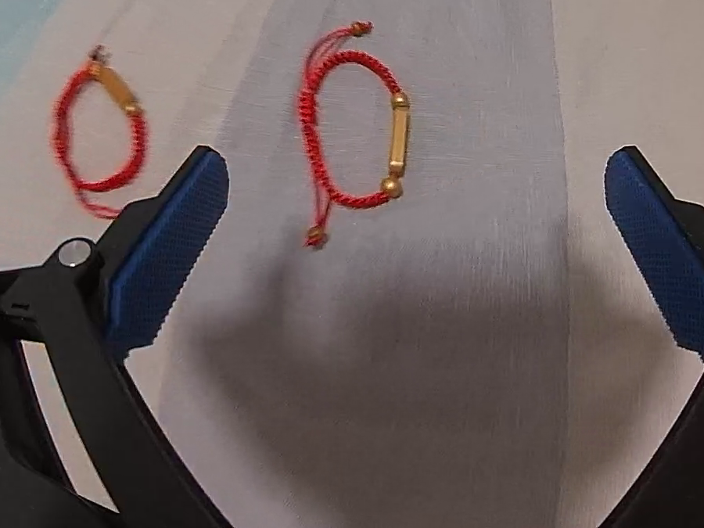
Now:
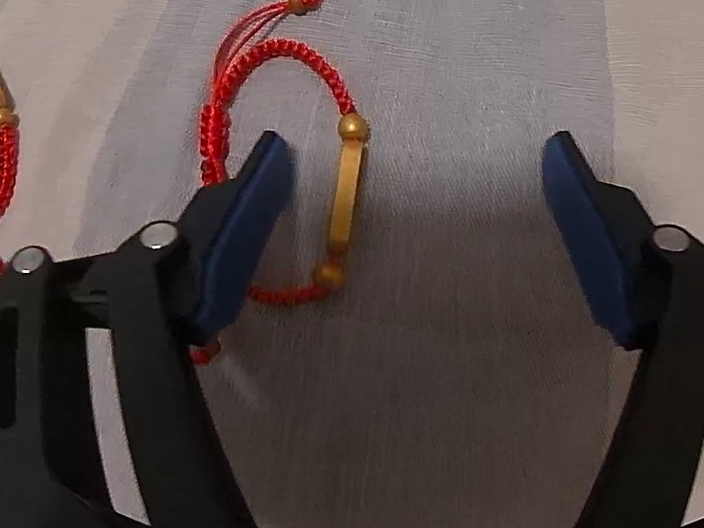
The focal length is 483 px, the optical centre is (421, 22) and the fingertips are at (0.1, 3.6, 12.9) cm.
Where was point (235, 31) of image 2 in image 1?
[315, 47]
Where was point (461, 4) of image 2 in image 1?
[466, 30]
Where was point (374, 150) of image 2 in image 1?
[413, 115]
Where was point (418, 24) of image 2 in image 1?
[437, 42]
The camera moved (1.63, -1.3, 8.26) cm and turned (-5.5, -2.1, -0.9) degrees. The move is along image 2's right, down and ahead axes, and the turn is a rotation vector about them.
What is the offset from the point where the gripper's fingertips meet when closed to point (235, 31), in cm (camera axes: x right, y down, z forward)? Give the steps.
In image 1: (315, 47)
Lens distortion: too large to triangulate
Depth ≈ 14.2 cm
Right of the camera ≈ -5.8 cm
Down from the camera ≈ 0.3 cm
From the fingertips = (right, down, depth) - fingertips = (-5.8, 0.3, 14.2) - (0.1, 3.6, 12.9) = (-5.9, -3.3, 1.3) cm
Would closing now pinch that exact spot? no
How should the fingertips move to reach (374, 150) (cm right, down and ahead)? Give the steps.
In image 1: (413, 115)
Lens distortion: small
Corrected for the turn = (413, 115) rotated by (5.5, 2.1, 0.9) degrees = (430, 68)
Disparity in y = 68 - 150 = -82 px
Pixels from centre = 68 - 22 = 46 px
Depth = (focal length · move down - pixels from centre · move ahead) / disparity = (483 · (-1.3) - 46 · 8.26) / (-82) = (-627.9 - 379.96) / (-82) = -1007.86 / (-82) = 12.3 cm
Right of the camera = (x - centre x) · depth / focal length = (374 - 421) · 12.3 / 483 = -1.2 cm
Down from the camera = (y - centre y) · depth / focal length = (150 - 22) · 12.3 / 483 = 3.3 cm
From the fingertips = (right, down, depth) - fingertips = (-1.2, 3.3, 12.3) - (0.1, 3.6, 12.9) = (-1.3, -0.3, -0.6) cm
Would closing now pinch that exact spot? yes
